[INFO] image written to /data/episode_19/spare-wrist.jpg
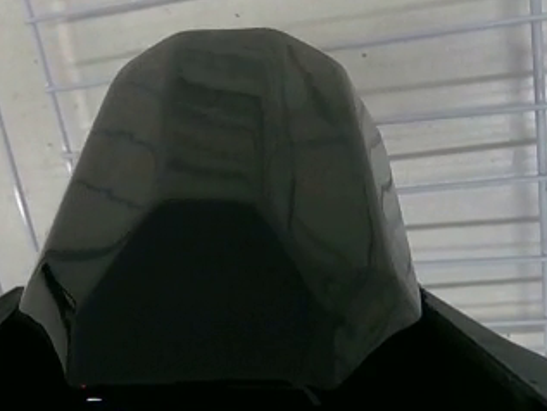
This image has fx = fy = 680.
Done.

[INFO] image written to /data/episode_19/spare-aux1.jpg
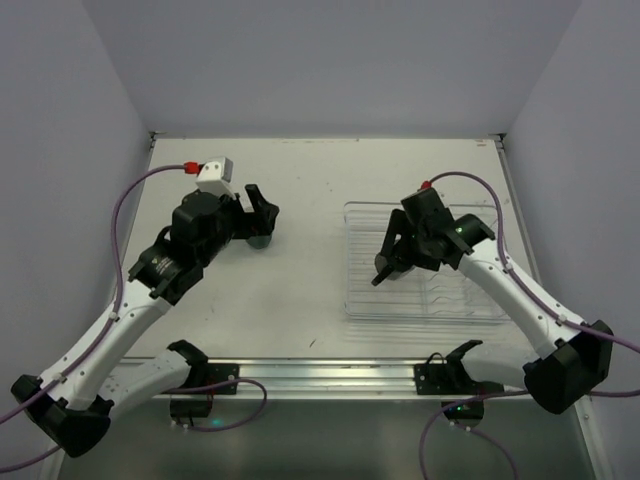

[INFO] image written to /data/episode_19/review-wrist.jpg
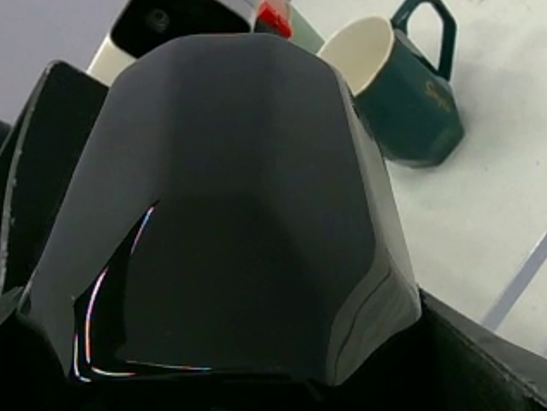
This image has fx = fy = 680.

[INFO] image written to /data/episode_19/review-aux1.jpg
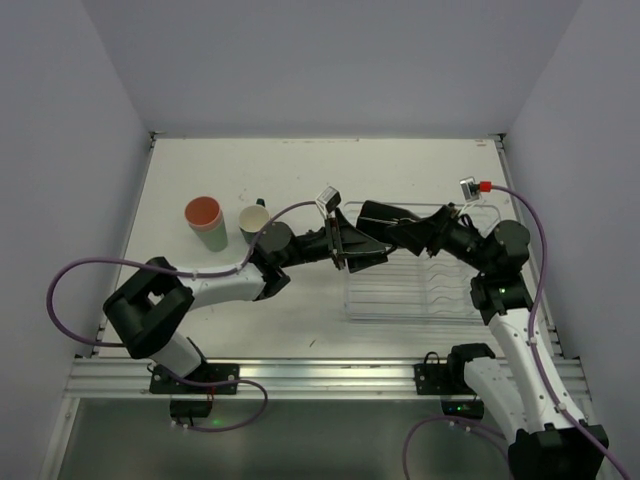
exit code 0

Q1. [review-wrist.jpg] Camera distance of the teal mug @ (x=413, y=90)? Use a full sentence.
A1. Looking through the camera, the teal mug @ (x=413, y=90) is about 49.0 centimetres away.

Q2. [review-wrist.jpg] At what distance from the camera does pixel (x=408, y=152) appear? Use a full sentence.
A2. Judging by eye, pixel (x=408, y=152) is 52.8 centimetres from the camera.

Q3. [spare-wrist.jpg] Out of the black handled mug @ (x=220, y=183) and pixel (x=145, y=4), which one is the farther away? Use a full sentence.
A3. Comparing the black handled mug @ (x=220, y=183) with pixel (x=145, y=4), the object at greater depth is pixel (x=145, y=4).

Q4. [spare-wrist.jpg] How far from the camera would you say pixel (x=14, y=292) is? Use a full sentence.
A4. Looking through the camera, pixel (x=14, y=292) is about 13.1 centimetres away.

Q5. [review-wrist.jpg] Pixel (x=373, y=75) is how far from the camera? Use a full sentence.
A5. Pixel (x=373, y=75) lies at roughly 49.9 centimetres from the camera.

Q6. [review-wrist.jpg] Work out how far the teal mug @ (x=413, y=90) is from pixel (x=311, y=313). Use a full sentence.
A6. The teal mug @ (x=413, y=90) and pixel (x=311, y=313) are 41.3 centimetres apart.

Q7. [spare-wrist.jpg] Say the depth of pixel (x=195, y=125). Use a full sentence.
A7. Pixel (x=195, y=125) is at a depth of 13.2 centimetres.

